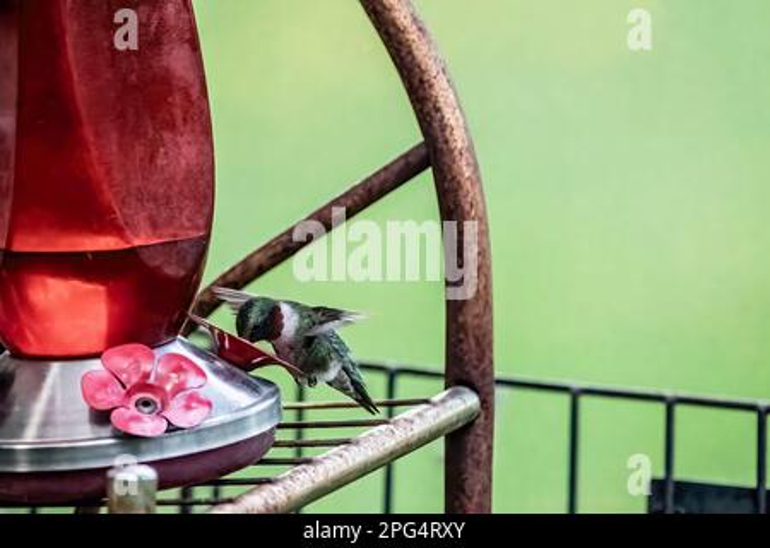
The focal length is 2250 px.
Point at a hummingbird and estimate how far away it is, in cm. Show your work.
Position in the image: (302, 339)
Endpoints: (214, 288), (379, 410)
Size in the image = √((379 - 214)² + (410 - 288)²) = 205 px
Real size ≈ 7.9 cm
Distance = focal length × real size / size in the image = 2250 × 7.9 / 205 = 86.7 cm
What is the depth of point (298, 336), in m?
0.86
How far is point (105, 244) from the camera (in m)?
0.79
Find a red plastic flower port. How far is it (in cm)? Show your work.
Position in the image: (148, 391)
Endpoints: (81, 379), (211, 403)
Size in the image = √((211 - 81)² + (403 - 379)²) = 132 px
Real size ≈ 4.6 cm
Distance = focal length × real size / size in the image = 2250 × 4.6 / 132 = 78.4 cm
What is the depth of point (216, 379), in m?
0.81
